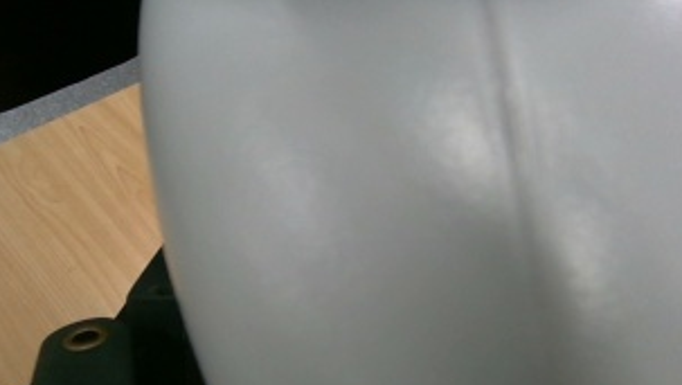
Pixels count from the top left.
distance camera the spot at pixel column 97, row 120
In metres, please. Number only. 0.493
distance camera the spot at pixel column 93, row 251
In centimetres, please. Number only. 38.6
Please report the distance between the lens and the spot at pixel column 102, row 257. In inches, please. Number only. 15.0
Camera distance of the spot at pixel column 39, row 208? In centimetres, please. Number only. 41.0
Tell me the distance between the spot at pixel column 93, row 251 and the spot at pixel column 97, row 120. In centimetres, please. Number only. 16.9
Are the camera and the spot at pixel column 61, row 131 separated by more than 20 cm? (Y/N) Y
